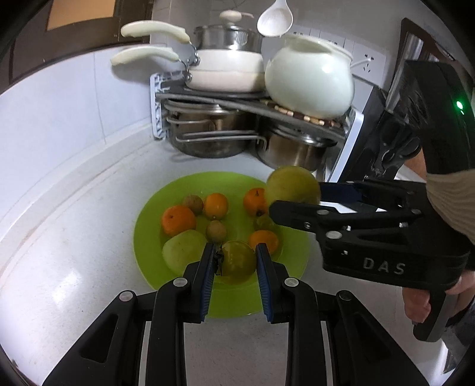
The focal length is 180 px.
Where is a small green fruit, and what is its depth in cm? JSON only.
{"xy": [237, 257], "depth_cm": 10.5}
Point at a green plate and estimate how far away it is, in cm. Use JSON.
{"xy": [296, 267], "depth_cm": 19.1}
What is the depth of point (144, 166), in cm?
32.8
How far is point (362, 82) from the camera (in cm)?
28.7
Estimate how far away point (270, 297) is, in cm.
6.9
